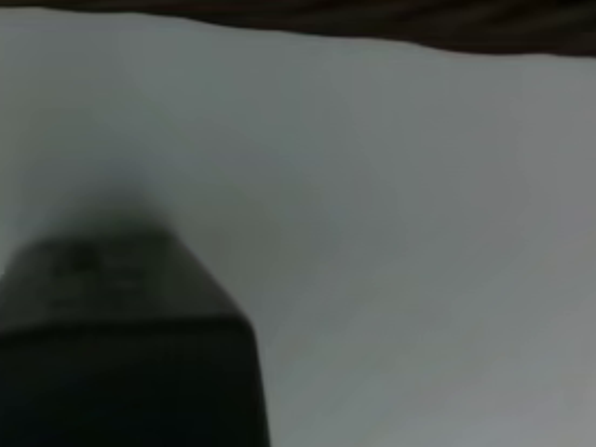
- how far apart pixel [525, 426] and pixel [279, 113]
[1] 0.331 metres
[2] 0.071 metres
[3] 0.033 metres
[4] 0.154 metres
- 2
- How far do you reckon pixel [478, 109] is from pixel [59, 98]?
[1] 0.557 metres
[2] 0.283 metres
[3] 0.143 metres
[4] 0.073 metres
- 4
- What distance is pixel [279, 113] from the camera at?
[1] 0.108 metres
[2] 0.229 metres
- 2
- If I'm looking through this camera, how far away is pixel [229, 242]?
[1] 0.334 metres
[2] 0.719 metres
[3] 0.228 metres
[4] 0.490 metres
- 3
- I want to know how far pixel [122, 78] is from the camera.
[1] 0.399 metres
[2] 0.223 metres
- 2
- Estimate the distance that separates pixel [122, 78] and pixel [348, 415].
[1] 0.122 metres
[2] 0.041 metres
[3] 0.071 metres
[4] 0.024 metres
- 3
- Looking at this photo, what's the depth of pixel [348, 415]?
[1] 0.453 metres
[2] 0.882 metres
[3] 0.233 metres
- 3
